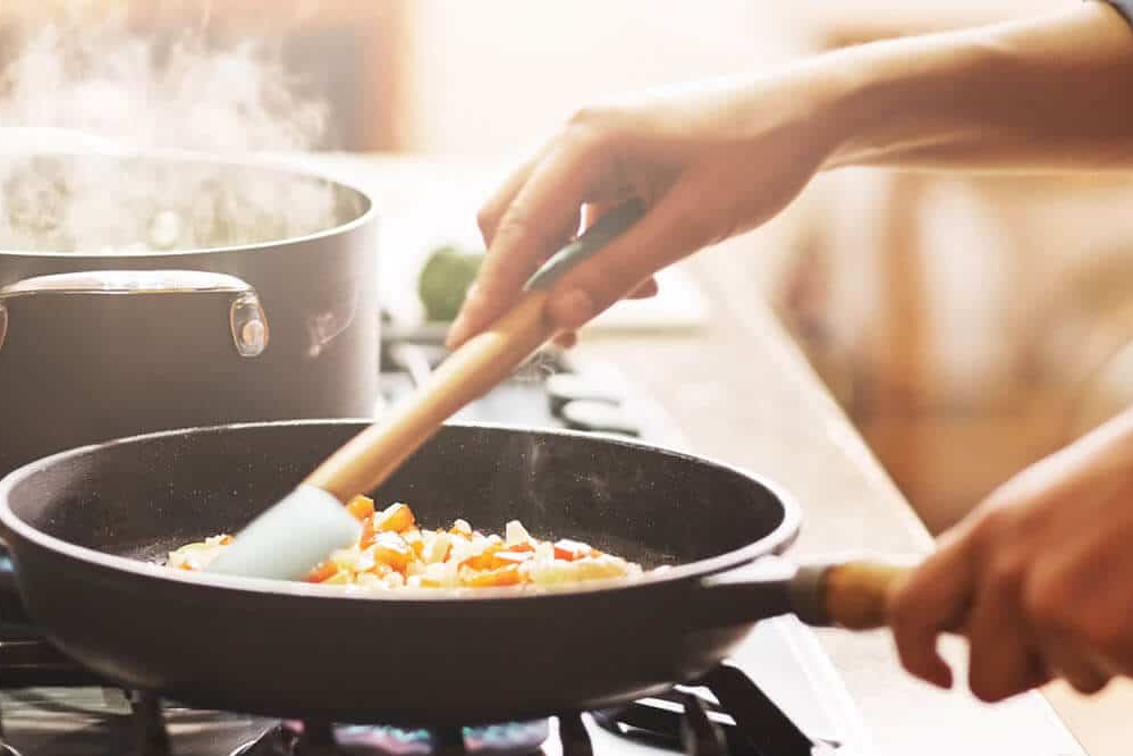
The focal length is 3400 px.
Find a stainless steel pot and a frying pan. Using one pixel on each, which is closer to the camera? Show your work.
Stainless steel pot: pixel (59, 316), depth ≈ 134.3 cm
Frying pan: pixel (412, 636), depth ≈ 114.4 cm
Comparison: 114.4 < 134.3
Answer: frying pan
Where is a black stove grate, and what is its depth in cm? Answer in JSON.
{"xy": [154, 754], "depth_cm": 118.3}
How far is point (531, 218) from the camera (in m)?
1.34
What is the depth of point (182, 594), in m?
1.15
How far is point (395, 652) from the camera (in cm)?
114.8
